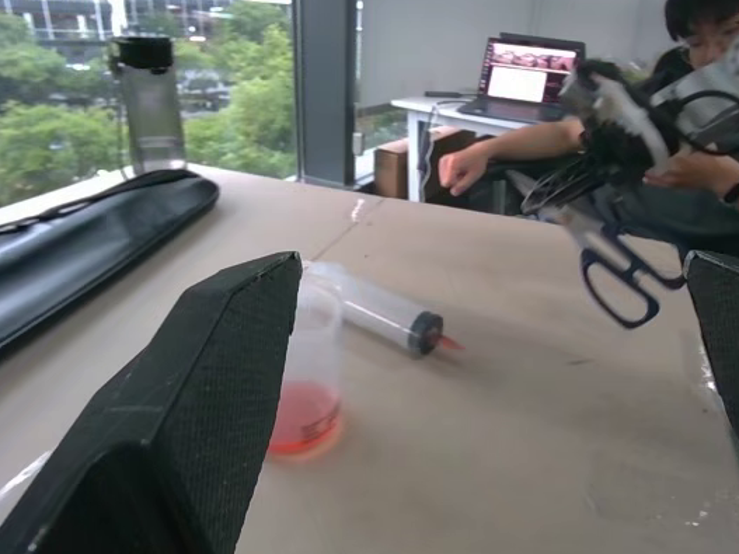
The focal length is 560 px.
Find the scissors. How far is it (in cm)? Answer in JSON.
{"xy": [581, 223], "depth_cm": 44.5}
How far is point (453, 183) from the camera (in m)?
0.74
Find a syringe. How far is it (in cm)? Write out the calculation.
Location: (389, 314)
Edges: (371, 331), (390, 292)
Apparent size = √((390 - 371)² + (331 - 292)²) = 43 px
True size ≈ 3.7 cm
Distance from the camera = focal length · true size / apparent size = 560 · 3.7 / 43 = 48.2 cm
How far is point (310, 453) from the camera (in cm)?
32.8
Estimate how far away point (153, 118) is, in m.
0.65
